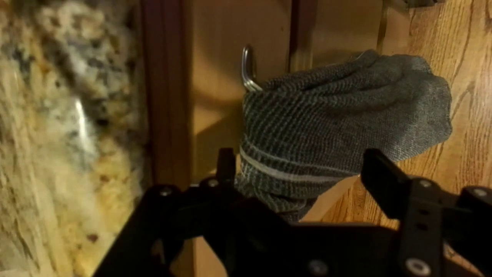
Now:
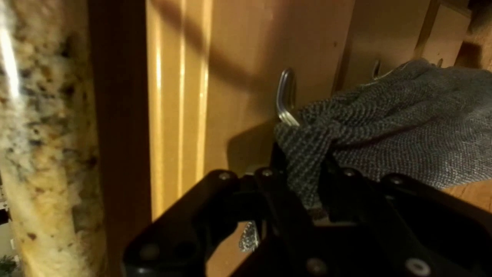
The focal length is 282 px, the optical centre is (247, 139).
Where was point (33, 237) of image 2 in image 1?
[94, 239]
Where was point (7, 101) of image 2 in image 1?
[74, 76]
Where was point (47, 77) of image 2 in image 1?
[115, 49]
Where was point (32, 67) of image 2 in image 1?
[102, 37]
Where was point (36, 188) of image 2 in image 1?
[101, 177]
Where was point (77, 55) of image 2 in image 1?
[137, 29]
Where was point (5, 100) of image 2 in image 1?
[72, 74]
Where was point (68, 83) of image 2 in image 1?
[132, 57]
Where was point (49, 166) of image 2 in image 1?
[115, 148]
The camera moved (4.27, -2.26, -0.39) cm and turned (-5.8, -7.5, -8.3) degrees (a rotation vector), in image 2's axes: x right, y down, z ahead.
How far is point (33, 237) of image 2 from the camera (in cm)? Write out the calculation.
Same point in image 1: (94, 239)
Lens distortion: small
Without the rotation = (94, 239) rotated by (5.8, 7.5, 8.3) degrees = (132, 185)
Shift in x = 132 - 33 = 99 px
Pixels from centre = 132 - 247 = -115 px
Depth = (focal length * move right - pixels from centre * move ahead) / shift = (282 * 4.27 - (-115) * (-0.39)) / 99 = (1204.14 - 44.85) / 99 = 1159.29 / 99 = 11.7 cm
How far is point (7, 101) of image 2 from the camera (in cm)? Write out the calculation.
Same point in image 1: (74, 76)
Lens distortion: small
Without the rotation = (74, 76) rotated by (5.8, 7.5, 8.3) degrees = (129, 29)
Shift in x = 129 - 7 = 122 px
Pixels from centre = 129 - 247 = -118 px
Depth = (focal length * move right - pixels from centre * move ahead) / shift = (282 * 4.27 - (-118) * (-0.39)) / 122 = (1204.14 - 46.02) / 122 = 1158.12 / 122 = 9.5 cm
